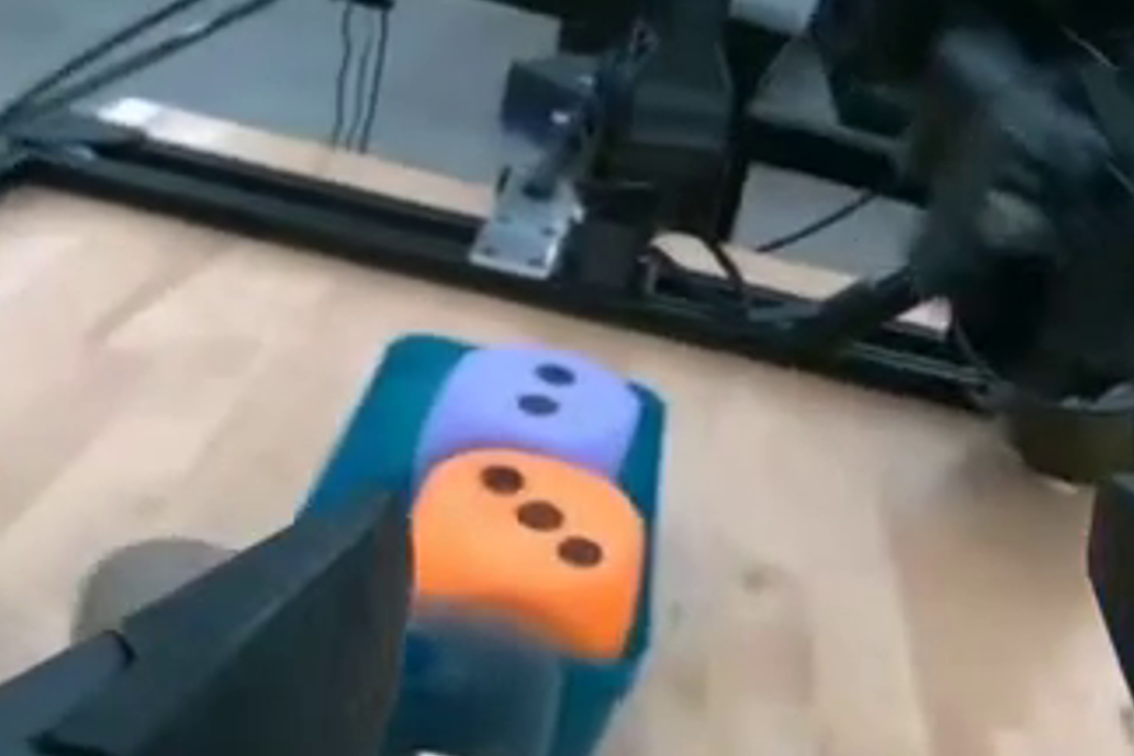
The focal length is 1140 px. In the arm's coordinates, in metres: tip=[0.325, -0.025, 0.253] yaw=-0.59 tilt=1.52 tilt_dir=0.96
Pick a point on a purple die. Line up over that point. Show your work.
Purple die: at (537, 421)
Where the gripper would land: below the picture
Gap right in the picture ≈ -0.014 m
Gap up in the picture ≈ 0.295 m
Picture right, in the arm's axes = (cos(yaw), sin(yaw)) = (cos(-0.59), sin(-0.59)) = (0.831, -0.556)
Picture up, in the arm's axes = (-sin(yaw), cos(yaw)) = (0.556, 0.831)
Move = gap right × picture right + gap up × picture up = -0.014 × (0.831, -0.556) + 0.295 × (0.556, 0.831) = (0.152, 0.253) m
New position = tip + move = (0.325, -0.025) + (0.152, 0.253) = (0.477, 0.228) m
Distance to move = √(0.152² + 0.253²) = 0.295 m
Lined up to begin with (within 0.02 m)? 0.295 ≥ 0.02, so no
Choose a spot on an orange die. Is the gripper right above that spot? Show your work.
Orange die: at (526, 551)
Where the gripper would land: below the picture
Gap right in the picture ≈ -0.009 m
Gap up in the picture ≈ 0.219 m
Picture right, in the arm's axes = (cos(yaw), sin(yaw)) = (cos(-0.59), sin(-0.59)) = (0.831, -0.556)
Picture up, in the arm's axes = (-sin(yaw), cos(yaw)) = (0.556, 0.831)
Move = gap right × picture right + gap up × picture up = -0.009 × (0.831, -0.556) + 0.219 × (0.556, 0.831) = (0.114, 0.187) m
New position = tip + move = (0.325, -0.025) + (0.114, 0.187) = (0.439, 0.162) m
Distance to move = √(0.114² + 0.187²) = 0.219 m
Lined up (within 0.02 m)? 0.219 ≥ 0.02, so no
